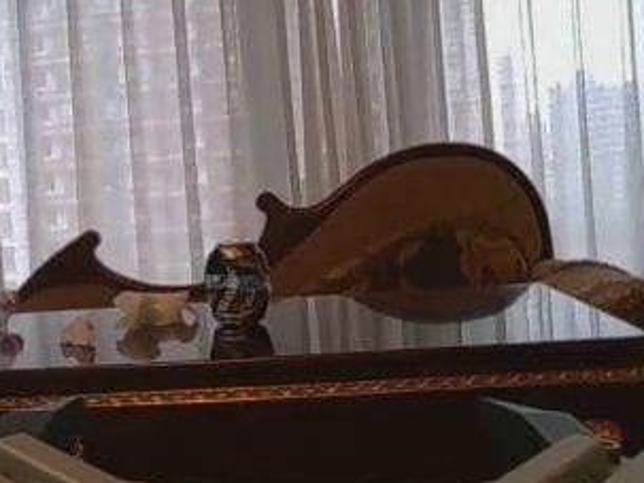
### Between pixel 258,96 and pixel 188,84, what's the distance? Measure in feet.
1 ft.

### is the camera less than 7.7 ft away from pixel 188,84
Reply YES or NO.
NO.

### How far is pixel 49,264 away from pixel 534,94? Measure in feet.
6 ft.

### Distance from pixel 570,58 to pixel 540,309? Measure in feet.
8 ft.

